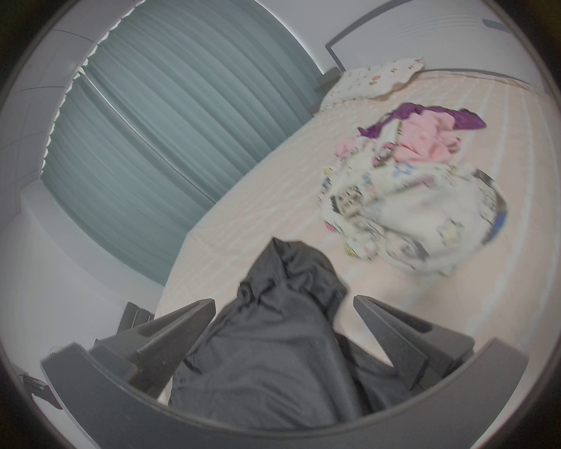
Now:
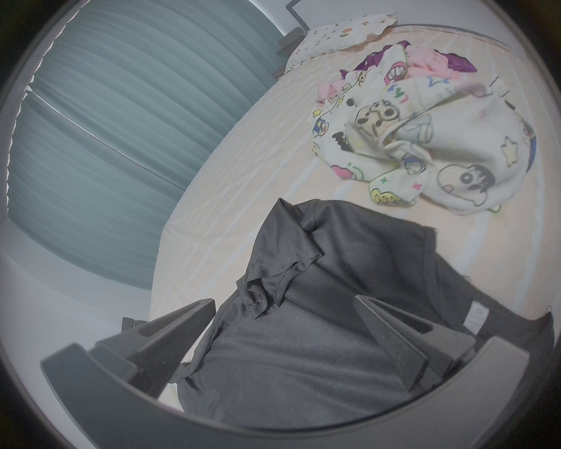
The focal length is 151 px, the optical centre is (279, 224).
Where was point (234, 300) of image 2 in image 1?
[234, 301]
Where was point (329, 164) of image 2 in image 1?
[323, 219]
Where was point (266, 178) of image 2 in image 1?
[281, 216]
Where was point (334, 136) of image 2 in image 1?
[330, 197]
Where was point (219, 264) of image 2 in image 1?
[233, 276]
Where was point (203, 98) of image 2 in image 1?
[243, 124]
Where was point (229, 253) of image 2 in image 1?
[242, 269]
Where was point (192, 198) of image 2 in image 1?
[220, 214]
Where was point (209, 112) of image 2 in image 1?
[247, 138]
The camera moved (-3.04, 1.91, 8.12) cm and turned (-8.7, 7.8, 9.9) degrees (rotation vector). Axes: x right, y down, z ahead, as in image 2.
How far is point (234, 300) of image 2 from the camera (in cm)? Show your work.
Same point in image 1: (234, 301)
Lens distortion: too large to triangulate
Depth by eye ≈ 20.8 cm
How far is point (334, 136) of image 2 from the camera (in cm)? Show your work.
Same point in image 1: (330, 197)
Lens distortion: too large to triangulate
Depth by eye ≈ 18.4 cm
